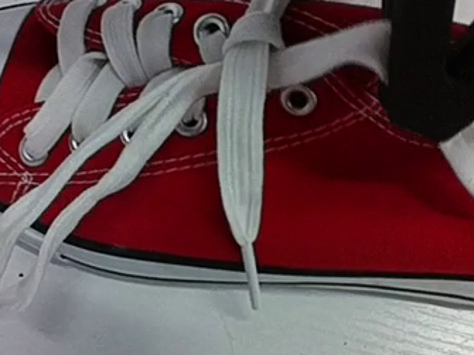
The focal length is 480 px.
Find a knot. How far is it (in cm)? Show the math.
Position in the image: (259, 26)
Edge pixels: (229, 33), (280, 28)
Size in pixels = sqrt((280 - 229)^2 + (33 - 28)^2) = 51 px
Real size: about 1.2 cm
Depth = focal length * real size / size in pixels = 480 * 1.2 / 51 = 11.3 cm
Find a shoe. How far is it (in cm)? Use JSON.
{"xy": [174, 139], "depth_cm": 13.4}
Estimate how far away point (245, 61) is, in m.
0.105
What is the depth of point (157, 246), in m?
0.127
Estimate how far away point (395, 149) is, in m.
0.119
